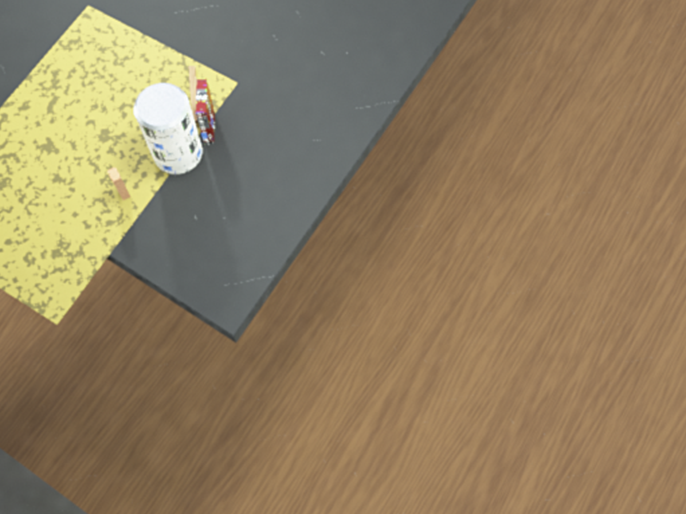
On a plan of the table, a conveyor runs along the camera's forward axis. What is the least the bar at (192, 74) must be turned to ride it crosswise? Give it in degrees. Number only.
83
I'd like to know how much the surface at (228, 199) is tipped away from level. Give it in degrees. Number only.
0
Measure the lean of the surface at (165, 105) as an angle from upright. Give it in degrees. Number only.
90
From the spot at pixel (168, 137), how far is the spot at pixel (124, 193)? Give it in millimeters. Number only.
115
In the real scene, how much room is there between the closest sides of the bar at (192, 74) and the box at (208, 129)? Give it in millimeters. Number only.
8
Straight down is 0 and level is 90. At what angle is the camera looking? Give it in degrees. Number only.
21
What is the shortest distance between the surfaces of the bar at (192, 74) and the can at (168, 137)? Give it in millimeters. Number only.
17
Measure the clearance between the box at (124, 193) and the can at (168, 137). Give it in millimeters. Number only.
50
